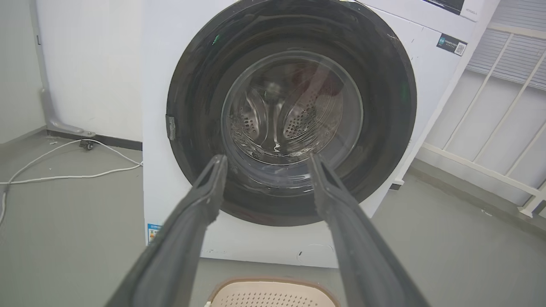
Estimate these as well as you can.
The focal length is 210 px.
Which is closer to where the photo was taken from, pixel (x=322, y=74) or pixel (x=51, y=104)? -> Pixel (x=322, y=74).
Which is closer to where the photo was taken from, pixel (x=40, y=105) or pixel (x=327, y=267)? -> Pixel (x=327, y=267).
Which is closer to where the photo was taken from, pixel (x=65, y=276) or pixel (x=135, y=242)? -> Pixel (x=65, y=276).
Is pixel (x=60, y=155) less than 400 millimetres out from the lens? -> No.
